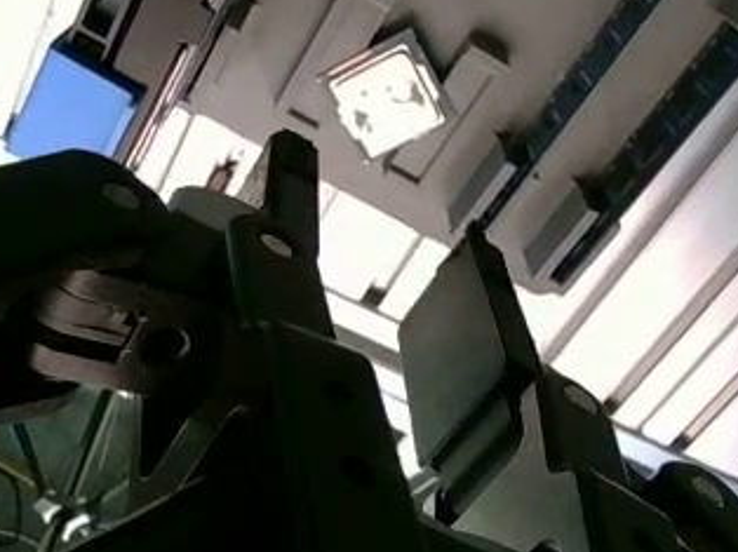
true distance the spot at pixel (666, 532) to the spot at pixel (593, 36) - 26.0 centimetres.
true distance the spot at pixel (692, 449) to the spot at pixel (78, 487) - 91.4 centimetres.
true distance the spot at pixel (652, 259) to the spot at pixel (71, 219) - 32.2 centimetres.
